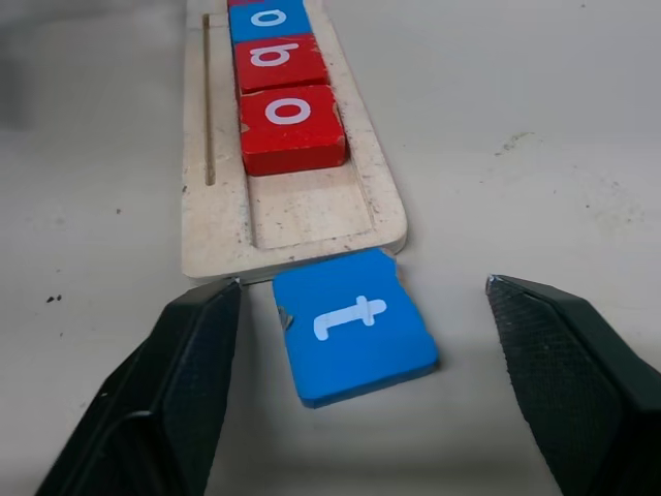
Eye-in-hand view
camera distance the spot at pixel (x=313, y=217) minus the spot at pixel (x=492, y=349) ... 0.9 in
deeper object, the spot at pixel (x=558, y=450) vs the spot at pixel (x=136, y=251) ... the spot at pixel (x=136, y=251)
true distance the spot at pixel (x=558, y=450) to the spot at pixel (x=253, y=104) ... 4.8 in
